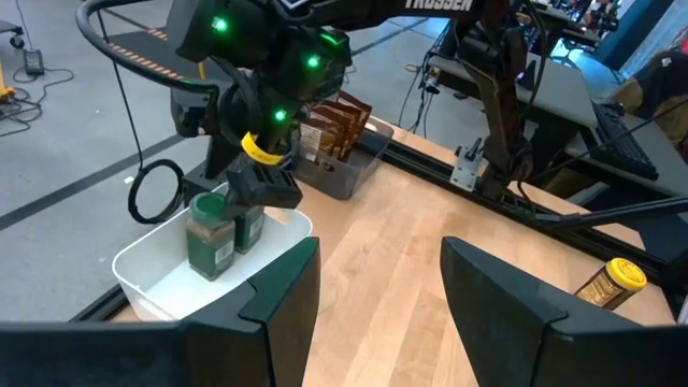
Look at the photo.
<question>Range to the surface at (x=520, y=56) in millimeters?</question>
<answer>Maybe 452mm.</answer>
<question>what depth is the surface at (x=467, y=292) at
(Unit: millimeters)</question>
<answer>Somewhere near 85mm.</answer>
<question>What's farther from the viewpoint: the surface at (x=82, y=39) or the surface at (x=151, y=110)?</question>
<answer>The surface at (x=82, y=39) is the more distant one.</answer>
